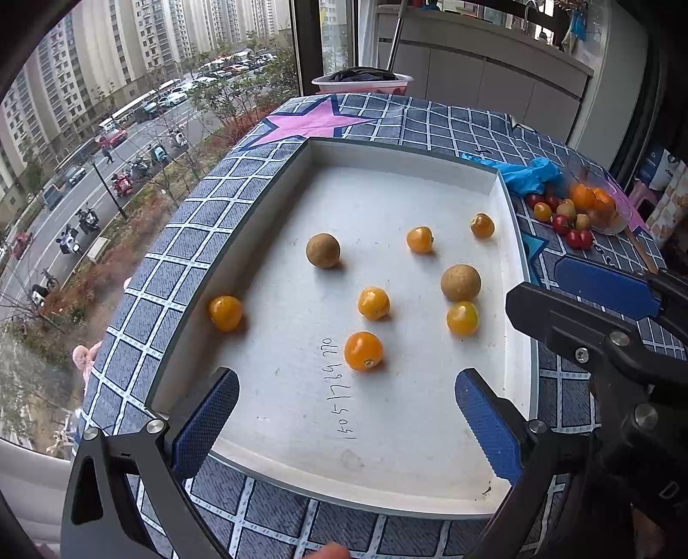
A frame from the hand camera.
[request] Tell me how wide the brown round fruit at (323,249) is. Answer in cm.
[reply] approximately 2.3 centimeters
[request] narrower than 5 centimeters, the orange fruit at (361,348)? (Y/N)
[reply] Y
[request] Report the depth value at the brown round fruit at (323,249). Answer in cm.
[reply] approximately 17.6 centimeters
